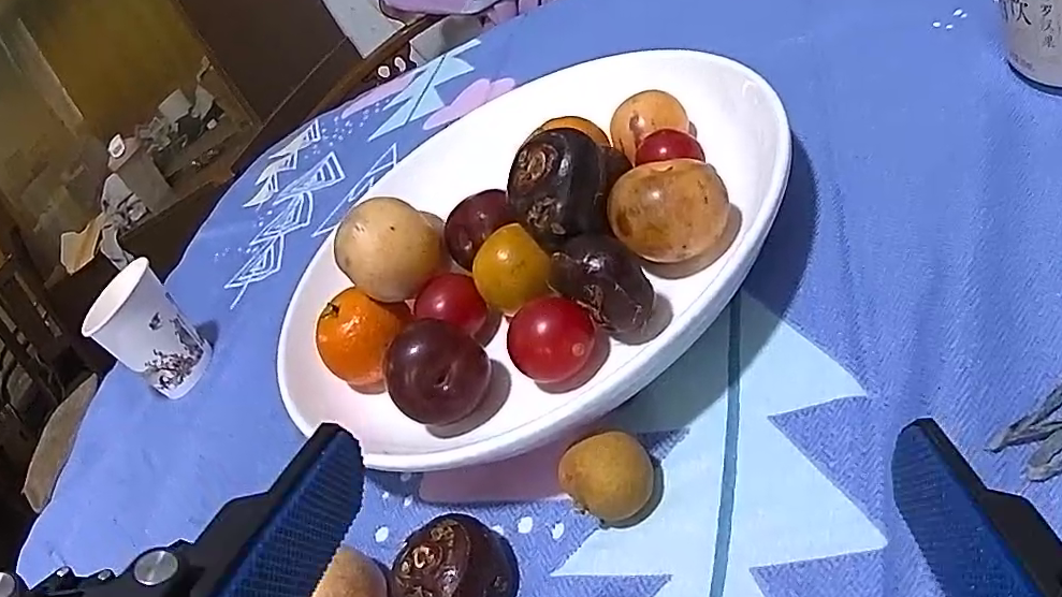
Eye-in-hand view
Prompt: With col = 1 - int(2 * x / width), which index would the plate at pixel [730, 102] get, column 1 or column 0?
A: column 1
B: column 0
Response: B

Prompt: Going by the picture, should the plate at pixel [730, 102] be shifted left or right to make it more off-centre?
A: right
B: left
Response: A

